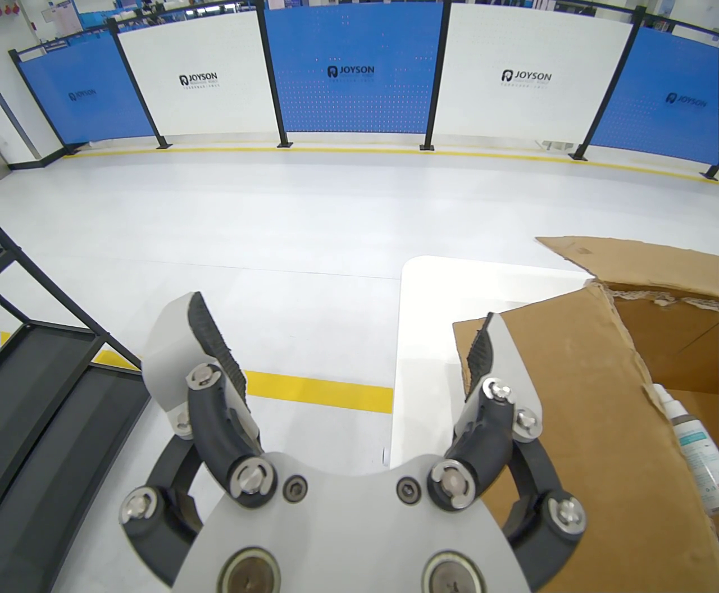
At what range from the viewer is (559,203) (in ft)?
6.393

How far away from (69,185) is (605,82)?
492.8 cm

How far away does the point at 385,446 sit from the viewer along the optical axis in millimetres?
927

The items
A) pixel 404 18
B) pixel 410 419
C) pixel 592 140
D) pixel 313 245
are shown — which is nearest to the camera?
pixel 410 419

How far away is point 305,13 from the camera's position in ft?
6.590

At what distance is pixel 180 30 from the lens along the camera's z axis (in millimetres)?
2163

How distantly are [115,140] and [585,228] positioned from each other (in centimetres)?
476.9

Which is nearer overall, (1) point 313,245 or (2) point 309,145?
(1) point 313,245

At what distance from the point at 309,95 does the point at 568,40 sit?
2.187 meters

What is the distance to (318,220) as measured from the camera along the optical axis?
182.4 cm

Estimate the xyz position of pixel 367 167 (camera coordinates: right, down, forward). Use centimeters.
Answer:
(16.7, -120.2, 236.7)

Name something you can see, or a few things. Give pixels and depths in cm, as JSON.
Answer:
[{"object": "pale grey floor", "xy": [224, 214], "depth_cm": 189.8}]

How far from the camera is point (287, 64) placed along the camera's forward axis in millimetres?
2285

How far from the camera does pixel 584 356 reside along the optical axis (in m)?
0.192

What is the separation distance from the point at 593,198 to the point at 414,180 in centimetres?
140.7

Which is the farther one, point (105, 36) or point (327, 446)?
point (105, 36)

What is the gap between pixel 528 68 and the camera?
2073 mm

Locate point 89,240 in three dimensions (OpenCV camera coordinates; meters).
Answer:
(-1.781, -0.434, 1.746)
